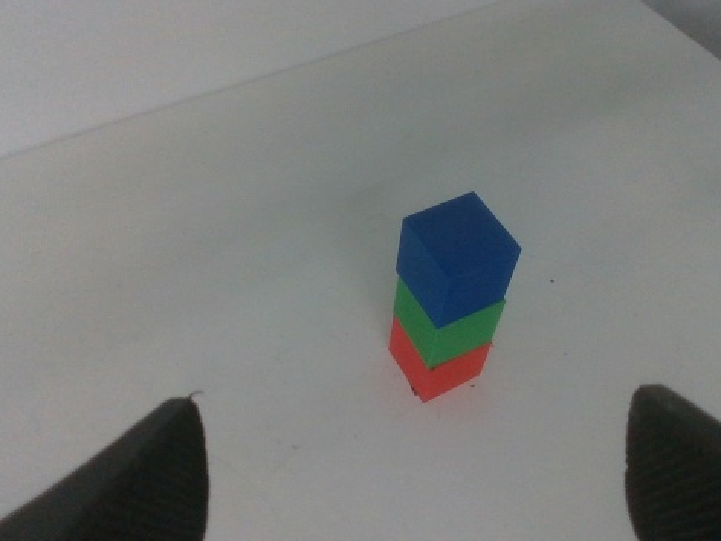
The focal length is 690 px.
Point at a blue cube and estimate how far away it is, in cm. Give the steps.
Position in the image: (459, 248)
Edge pixels: (404, 283), (506, 232)
Size in pixels = √((506 - 404)² + (283 - 232)²) = 114 px
True size ≈ 7.0 cm
Depth = focal length × true size / size in pixels = 690 × 7.0 / 114 = 42.4 cm
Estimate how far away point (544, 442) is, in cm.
47.5
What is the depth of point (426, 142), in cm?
64.2
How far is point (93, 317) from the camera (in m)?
0.51
